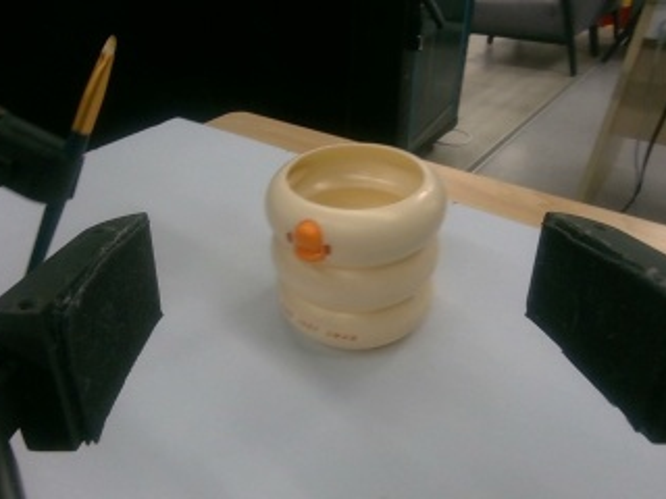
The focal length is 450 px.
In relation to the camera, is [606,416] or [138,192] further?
[138,192]

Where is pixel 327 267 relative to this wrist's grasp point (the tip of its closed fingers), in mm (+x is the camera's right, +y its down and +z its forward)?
(-6, 3, 128)

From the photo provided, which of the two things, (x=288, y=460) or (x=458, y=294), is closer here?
(x=288, y=460)

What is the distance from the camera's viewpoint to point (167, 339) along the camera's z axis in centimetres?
29.0

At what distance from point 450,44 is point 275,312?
5.913 feet

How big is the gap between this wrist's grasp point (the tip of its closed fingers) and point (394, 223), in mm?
118

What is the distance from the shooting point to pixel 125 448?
9.08 inches

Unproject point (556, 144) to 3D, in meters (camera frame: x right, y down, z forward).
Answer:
(1.012, -0.477, 2.092)

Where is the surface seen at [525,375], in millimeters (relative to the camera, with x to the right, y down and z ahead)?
(111, 73, 266)

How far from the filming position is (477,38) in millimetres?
3765

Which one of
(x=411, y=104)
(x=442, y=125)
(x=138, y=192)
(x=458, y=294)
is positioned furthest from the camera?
(x=442, y=125)

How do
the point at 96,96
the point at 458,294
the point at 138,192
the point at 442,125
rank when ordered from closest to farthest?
the point at 96,96 → the point at 458,294 → the point at 138,192 → the point at 442,125

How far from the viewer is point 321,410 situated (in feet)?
0.814

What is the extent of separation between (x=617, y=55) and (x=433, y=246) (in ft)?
12.455

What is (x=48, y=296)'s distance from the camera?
6.3 centimetres

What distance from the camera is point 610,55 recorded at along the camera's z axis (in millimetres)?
3208

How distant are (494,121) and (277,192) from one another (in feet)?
7.658

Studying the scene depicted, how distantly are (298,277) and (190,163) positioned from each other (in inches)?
11.77

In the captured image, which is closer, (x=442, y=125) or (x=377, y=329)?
(x=377, y=329)

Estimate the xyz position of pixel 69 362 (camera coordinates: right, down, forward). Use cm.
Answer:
(-3.9, 1.7, 6.5)

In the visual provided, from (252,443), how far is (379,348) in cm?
9.5

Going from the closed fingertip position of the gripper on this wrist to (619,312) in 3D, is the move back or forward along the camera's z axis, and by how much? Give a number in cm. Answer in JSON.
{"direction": "back", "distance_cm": 3.2}

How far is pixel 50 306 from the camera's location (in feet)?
0.204

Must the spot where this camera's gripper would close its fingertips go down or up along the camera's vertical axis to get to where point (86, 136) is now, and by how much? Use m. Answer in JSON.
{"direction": "up", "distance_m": 0.055}

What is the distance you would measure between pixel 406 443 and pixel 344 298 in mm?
81

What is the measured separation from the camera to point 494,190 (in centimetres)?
47.5

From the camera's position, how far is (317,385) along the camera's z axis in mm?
261
